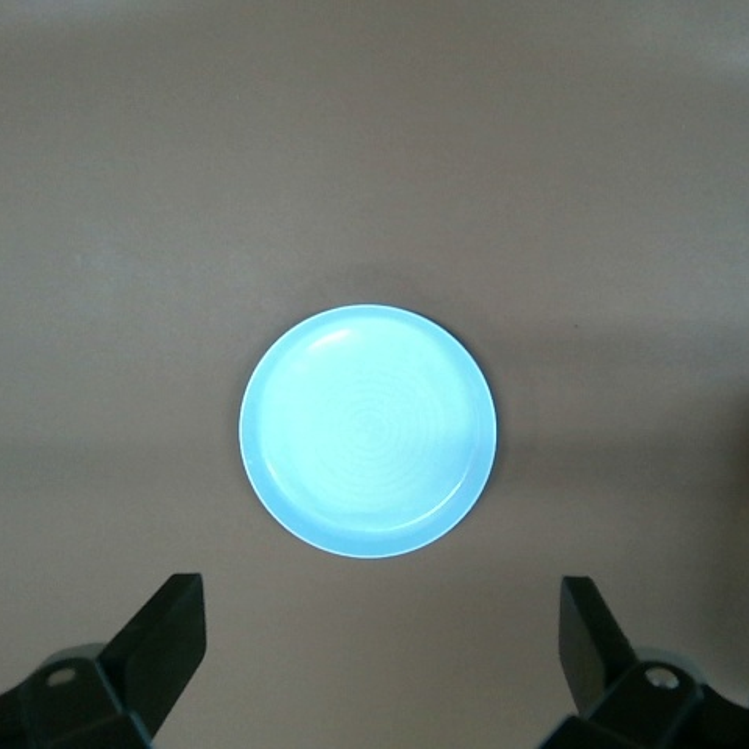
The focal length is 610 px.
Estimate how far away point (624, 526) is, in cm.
46.1
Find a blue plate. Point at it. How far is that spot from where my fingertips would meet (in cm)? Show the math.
Where the fingertips would meet: at (382, 609), depth: about 16.4 cm
Blue plate: at (369, 433), depth: about 44.9 cm
Forward = object depth - fingertip depth = 44.9 - 16.4 = 28.5 cm
Right of the fingertips: about -2.7 cm
Down from the fingertips: about -2.4 cm
Straight-line distance = sqrt(forward^2 + right^2 + down^2) = sqrt(28.5^2 + (-2.7)^2 + (-2.4)^2) = 28.7 cm
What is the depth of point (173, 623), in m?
0.13
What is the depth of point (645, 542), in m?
0.46
